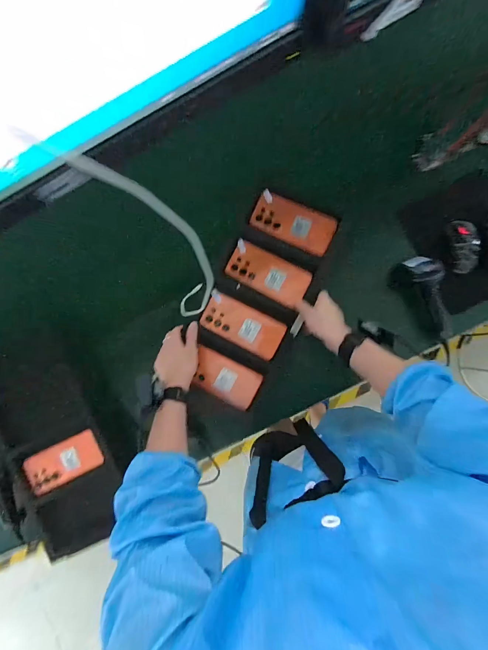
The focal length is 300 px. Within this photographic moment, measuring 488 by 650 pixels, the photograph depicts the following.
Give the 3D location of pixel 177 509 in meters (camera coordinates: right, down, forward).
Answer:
(-0.082, 0.228, 0.363)

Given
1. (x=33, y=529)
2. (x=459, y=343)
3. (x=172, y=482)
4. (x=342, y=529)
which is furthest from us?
(x=459, y=343)

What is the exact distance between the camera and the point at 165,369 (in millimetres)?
560

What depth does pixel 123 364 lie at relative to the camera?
691 millimetres

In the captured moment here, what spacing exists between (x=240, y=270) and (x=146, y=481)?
41.0 centimetres

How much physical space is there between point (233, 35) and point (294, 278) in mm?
440

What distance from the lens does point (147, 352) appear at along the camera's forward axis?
713 mm

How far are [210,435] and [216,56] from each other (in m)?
0.632

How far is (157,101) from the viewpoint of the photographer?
0.223 m

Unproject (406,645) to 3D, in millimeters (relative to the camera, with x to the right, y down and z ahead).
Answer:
(100, 197, 182)

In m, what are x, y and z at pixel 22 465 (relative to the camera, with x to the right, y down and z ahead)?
(-0.480, 0.305, 0.639)

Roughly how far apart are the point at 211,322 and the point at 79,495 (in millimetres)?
516

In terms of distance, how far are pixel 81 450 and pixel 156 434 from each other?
0.285 metres

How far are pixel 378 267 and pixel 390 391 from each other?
13.74 inches

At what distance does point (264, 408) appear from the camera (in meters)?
0.675

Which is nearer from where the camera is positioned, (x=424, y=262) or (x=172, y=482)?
(x=172, y=482)

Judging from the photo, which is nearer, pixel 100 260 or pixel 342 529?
pixel 342 529

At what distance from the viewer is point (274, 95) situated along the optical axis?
1.729ft

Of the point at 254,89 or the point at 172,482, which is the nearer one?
the point at 172,482

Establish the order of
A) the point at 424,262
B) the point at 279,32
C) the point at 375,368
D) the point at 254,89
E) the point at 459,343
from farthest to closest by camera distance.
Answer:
the point at 459,343, the point at 424,262, the point at 254,89, the point at 375,368, the point at 279,32

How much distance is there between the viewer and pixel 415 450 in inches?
14.90

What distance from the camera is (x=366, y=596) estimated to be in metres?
0.220

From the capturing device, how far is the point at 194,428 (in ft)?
2.155
